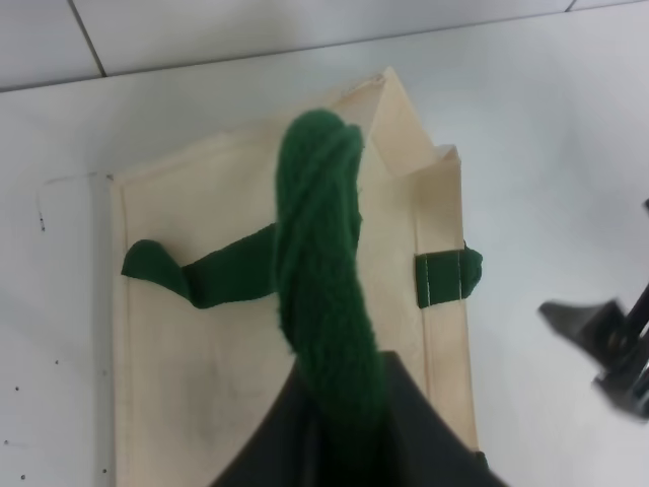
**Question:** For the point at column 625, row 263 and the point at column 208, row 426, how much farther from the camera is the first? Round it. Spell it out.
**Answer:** Six centimetres.

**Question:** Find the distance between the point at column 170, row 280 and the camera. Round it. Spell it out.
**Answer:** Forty-two centimetres.

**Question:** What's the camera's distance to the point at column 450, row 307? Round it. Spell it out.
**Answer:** Forty-six centimetres.

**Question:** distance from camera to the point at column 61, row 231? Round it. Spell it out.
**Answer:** Forty-four centimetres.

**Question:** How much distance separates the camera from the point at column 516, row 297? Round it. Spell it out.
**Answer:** Forty-seven centimetres.

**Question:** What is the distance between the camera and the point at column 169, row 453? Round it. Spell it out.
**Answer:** Forty-two centimetres.

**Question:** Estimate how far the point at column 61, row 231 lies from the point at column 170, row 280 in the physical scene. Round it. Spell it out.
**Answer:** Nine centimetres.

